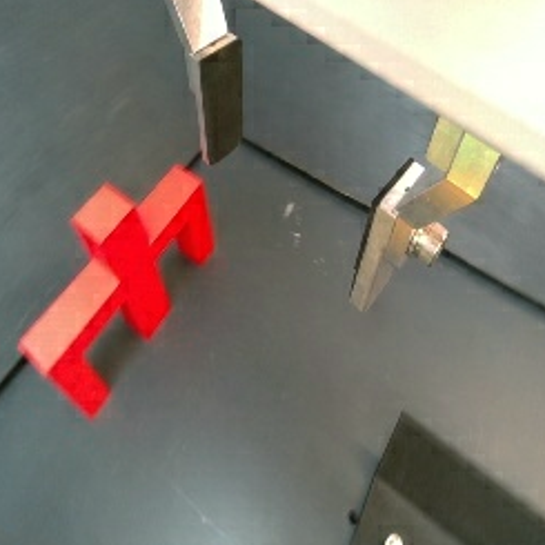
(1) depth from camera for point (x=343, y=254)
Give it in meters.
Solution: about 0.340 meters
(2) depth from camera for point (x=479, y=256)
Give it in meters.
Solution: about 0.320 meters
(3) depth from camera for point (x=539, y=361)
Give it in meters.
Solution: about 0.288 meters
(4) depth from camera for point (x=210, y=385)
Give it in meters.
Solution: about 0.282 meters
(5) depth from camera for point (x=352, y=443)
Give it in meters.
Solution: about 0.260 meters
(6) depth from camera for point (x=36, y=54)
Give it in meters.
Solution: about 0.301 meters
